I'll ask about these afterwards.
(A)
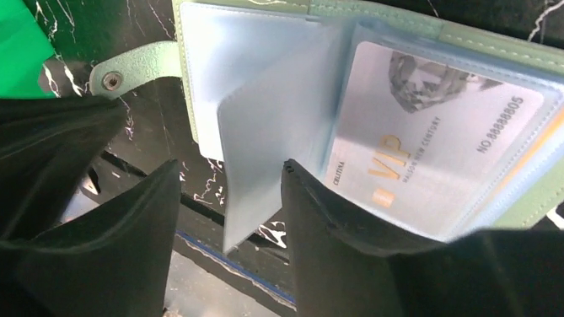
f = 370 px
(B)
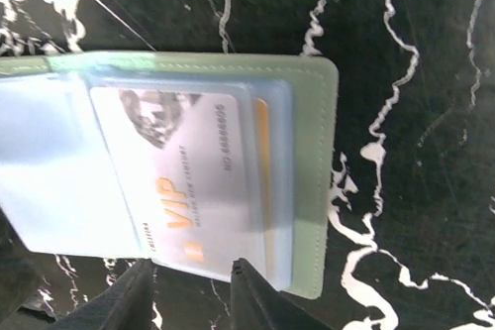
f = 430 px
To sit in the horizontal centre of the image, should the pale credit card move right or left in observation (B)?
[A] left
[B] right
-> B
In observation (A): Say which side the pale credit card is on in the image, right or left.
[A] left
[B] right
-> B
